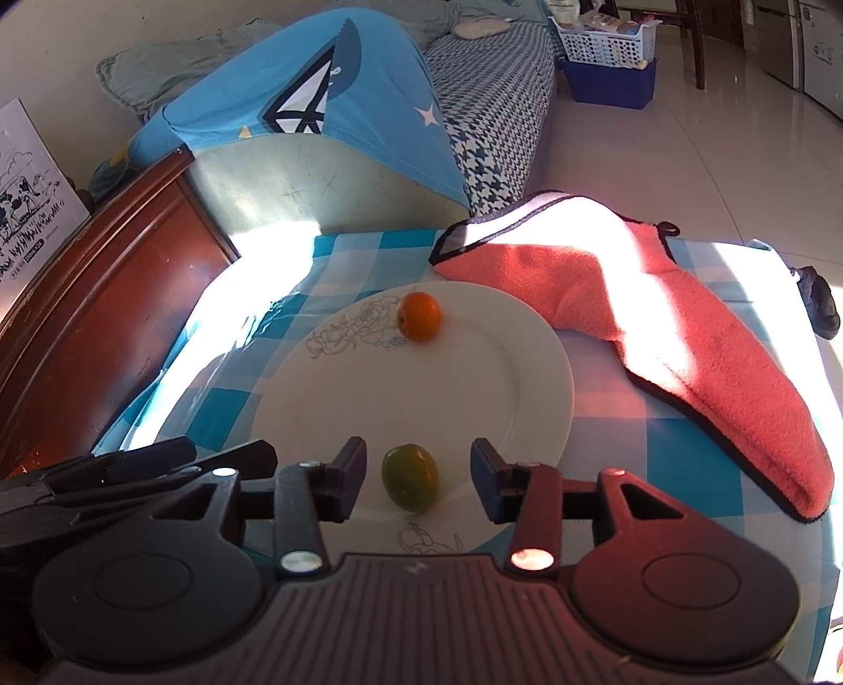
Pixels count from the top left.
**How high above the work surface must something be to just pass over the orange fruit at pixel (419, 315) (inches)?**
It reaches 1.2in.

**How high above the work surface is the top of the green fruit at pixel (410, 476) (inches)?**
It reaches 1.2in.

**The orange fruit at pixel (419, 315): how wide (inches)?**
It's about 1.2in across.

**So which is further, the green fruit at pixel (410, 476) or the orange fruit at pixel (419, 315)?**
The orange fruit, it's more distant.

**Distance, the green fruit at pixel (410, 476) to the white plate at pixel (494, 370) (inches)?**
Around 3.4in.

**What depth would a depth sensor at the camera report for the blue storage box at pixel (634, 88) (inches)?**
I'd estimate 43.6in.

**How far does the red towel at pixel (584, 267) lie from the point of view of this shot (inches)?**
Looks like 9.2in.

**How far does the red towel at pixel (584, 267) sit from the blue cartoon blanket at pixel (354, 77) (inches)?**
About 9.4in, straight-line.

